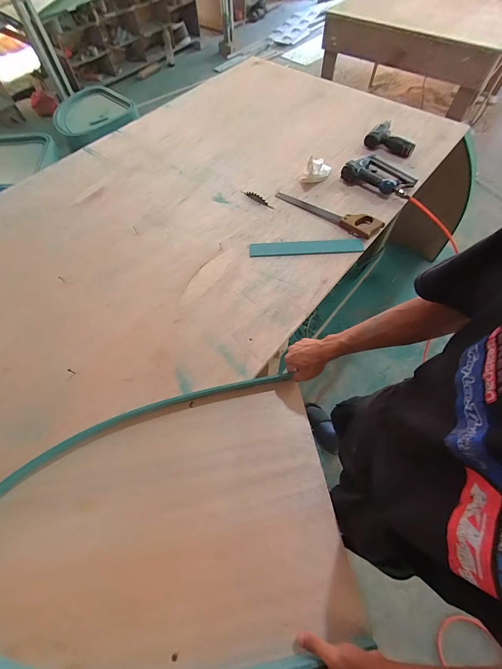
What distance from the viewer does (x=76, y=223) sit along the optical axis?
102.9cm

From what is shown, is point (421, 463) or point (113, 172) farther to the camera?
point (113, 172)

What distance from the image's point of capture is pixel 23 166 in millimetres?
1803

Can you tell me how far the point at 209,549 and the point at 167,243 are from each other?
2.753 ft

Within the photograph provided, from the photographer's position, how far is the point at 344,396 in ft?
4.946

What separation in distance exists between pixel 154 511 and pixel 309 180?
1.089 meters

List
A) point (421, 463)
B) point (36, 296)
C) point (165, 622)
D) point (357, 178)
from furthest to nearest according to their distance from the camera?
1. point (357, 178)
2. point (36, 296)
3. point (165, 622)
4. point (421, 463)

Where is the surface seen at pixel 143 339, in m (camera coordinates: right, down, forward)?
(-0.291, 0.013, 0.783)

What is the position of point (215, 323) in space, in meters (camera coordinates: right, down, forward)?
(-0.097, -0.029, 0.795)

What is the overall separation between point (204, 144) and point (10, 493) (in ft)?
4.210

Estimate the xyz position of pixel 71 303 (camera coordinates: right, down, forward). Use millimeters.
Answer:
(-521, -91, 838)

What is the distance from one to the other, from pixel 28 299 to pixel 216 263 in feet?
1.885

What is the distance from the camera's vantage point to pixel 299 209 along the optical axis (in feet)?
3.264

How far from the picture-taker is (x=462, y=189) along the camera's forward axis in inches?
56.26

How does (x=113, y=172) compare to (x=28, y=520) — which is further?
(x=113, y=172)

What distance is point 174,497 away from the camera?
59.3 cm

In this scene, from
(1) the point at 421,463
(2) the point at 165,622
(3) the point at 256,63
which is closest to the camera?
(1) the point at 421,463

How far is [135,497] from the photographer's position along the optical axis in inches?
23.14

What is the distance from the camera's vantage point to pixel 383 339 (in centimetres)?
53.2

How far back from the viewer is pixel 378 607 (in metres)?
1.114

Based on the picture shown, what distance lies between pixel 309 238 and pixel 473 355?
720mm

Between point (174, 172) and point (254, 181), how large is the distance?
1.084 feet

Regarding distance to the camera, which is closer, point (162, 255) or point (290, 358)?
point (290, 358)
